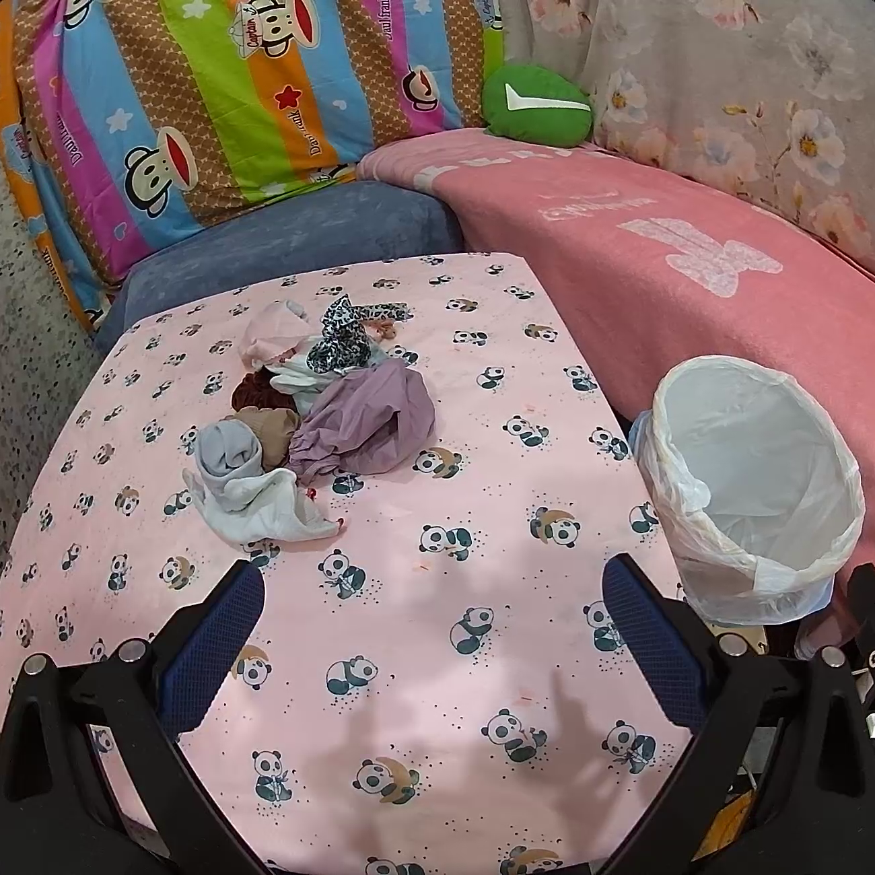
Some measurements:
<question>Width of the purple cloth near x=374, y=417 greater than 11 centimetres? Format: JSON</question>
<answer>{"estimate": false}</answer>
